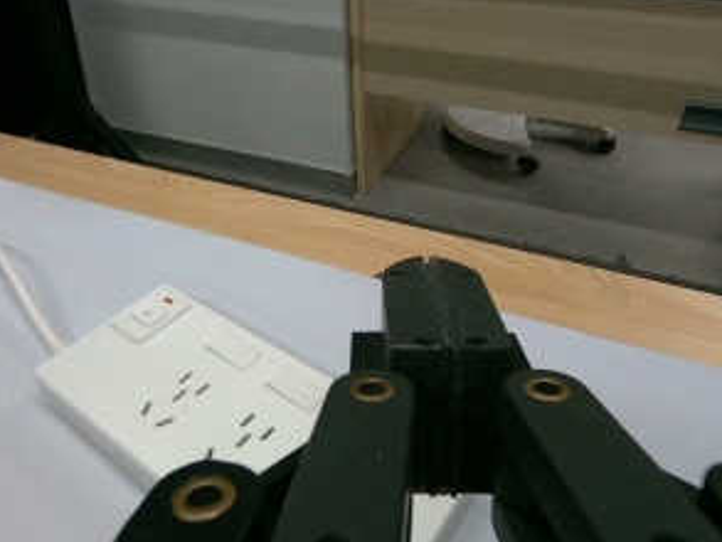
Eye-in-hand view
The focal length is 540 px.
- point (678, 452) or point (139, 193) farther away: point (139, 193)
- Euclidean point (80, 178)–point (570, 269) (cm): 46
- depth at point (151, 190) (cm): 51
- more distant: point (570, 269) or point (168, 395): point (570, 269)
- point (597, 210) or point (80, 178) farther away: point (597, 210)
